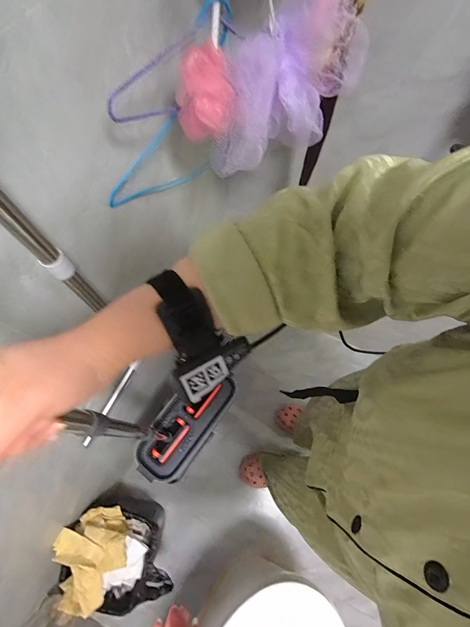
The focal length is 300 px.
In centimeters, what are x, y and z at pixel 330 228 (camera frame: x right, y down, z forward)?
(6.9, -6.1, 21.7)

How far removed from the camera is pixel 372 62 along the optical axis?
1.514 ft

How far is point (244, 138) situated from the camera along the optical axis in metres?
0.380

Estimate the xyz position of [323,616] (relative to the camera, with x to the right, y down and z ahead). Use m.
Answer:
(0.208, 0.710, 0.701)

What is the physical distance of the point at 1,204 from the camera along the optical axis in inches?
10.07

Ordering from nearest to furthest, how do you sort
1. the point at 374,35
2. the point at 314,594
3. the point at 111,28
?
1. the point at 111,28
2. the point at 374,35
3. the point at 314,594

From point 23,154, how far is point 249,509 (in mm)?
1259

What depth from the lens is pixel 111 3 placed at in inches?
11.92

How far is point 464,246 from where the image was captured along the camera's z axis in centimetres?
17.2

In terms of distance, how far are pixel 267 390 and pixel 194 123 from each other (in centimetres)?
114.6

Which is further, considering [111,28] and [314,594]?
[314,594]

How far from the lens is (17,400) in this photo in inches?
6.62

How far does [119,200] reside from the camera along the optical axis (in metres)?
0.449

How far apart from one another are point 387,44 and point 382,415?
53.0 cm

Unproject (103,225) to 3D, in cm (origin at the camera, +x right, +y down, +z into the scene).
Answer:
(-19.3, -12.8, 43.7)

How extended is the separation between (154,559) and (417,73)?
151.3cm

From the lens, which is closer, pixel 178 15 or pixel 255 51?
pixel 255 51

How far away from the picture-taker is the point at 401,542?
0.224m

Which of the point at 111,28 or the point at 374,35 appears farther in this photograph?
the point at 374,35

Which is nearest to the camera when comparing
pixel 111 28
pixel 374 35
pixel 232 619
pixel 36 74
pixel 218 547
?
pixel 36 74

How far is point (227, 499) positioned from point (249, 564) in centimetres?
21.8

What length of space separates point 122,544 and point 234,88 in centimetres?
104.1

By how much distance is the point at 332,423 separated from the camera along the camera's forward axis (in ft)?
1.662
